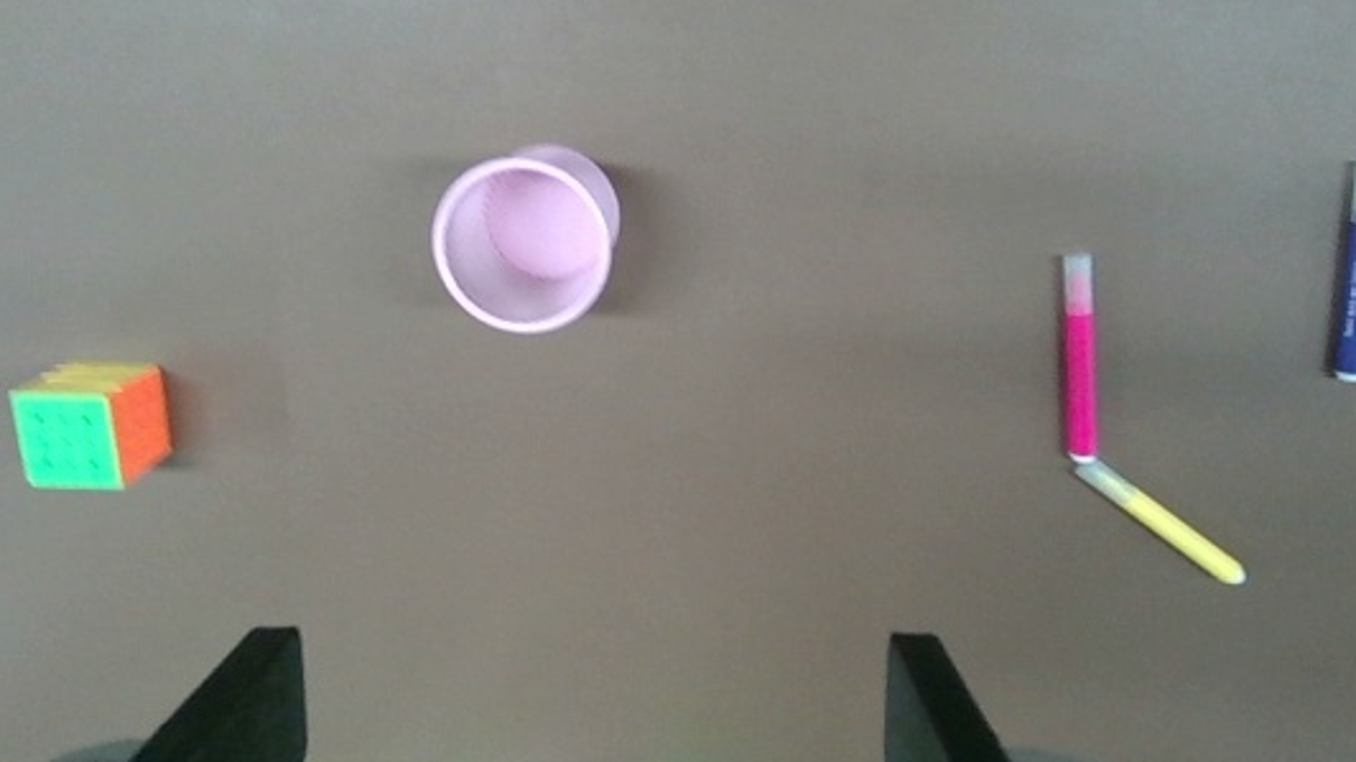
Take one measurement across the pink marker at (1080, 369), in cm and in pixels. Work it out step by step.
Actual size ~ 13.0 cm
Opposite edges: (1078, 253), (1082, 462)
Size in pixels = sqrt((1082 - 1078)**2 + (462 - 253)**2) = 209 px
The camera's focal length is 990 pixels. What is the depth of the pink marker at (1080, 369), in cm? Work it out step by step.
Depth = focal length * actual size / size in pixels = 990 * 13.0 / 209 = 61.6 cm
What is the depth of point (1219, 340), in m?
0.593
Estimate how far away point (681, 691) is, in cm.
68.1
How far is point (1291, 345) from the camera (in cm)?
59.1
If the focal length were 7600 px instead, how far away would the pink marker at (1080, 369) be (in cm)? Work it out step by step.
Depth = focal length * actual size / size in pixels = 7600 * 13.0 / 209 = 472.7 cm
